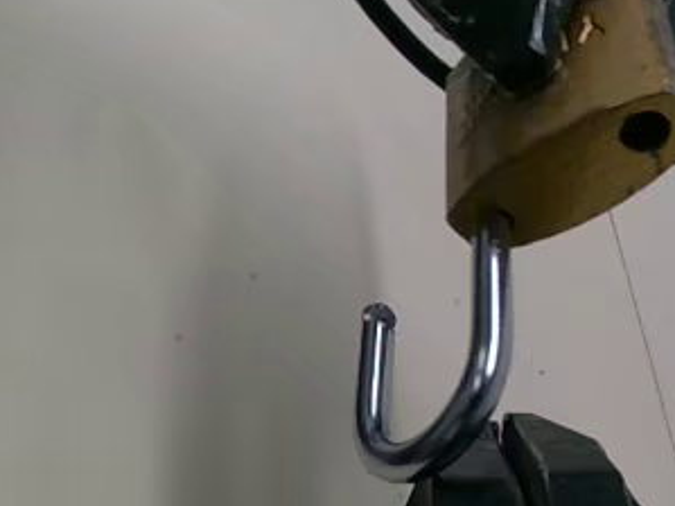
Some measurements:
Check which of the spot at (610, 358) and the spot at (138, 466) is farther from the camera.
spot at (610, 358)

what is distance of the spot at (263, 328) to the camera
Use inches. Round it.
11

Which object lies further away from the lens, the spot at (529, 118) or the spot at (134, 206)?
spot at (134, 206)

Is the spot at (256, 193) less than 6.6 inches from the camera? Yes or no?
No.

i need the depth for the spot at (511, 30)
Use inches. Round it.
4

